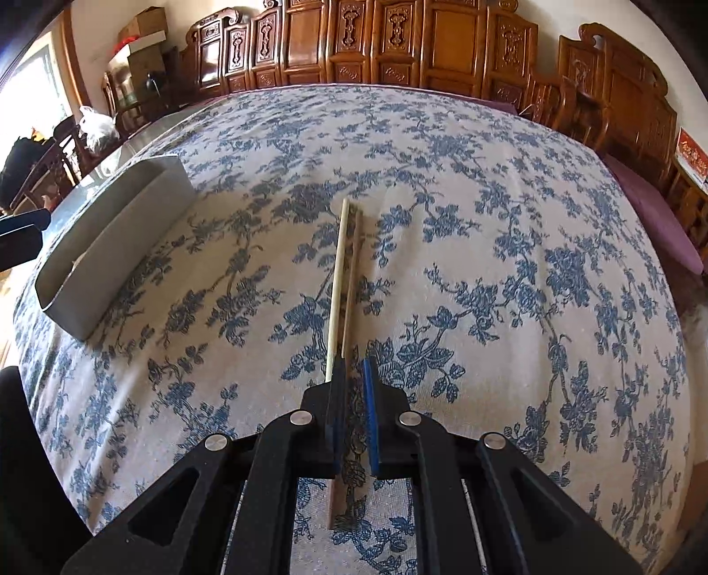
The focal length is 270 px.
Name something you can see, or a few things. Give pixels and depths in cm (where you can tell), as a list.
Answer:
- tray [119,239]
- blue-flowered tablecloth [486,221]: 20.3 cm

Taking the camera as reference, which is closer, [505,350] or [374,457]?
[374,457]

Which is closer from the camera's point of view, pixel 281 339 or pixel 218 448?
pixel 218 448

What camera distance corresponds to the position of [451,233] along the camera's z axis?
0.196 meters

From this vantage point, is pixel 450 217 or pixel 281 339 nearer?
pixel 281 339

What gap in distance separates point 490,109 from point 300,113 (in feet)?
1.262

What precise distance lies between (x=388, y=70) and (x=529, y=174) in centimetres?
104.9

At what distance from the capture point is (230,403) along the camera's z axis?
132mm

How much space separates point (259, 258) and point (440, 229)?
0.452ft

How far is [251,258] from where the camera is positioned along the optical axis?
0.192 metres

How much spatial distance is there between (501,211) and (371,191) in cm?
12.0

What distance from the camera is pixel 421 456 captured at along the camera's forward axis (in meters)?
0.063

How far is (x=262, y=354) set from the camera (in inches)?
5.84

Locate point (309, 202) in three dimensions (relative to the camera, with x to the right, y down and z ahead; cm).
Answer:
(-3.7, -8.4, 22.5)

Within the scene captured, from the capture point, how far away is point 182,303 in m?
0.172

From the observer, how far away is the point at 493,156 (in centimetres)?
27.4

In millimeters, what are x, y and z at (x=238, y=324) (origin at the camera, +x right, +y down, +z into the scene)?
(-72, 16, 160)

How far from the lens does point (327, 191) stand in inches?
9.15
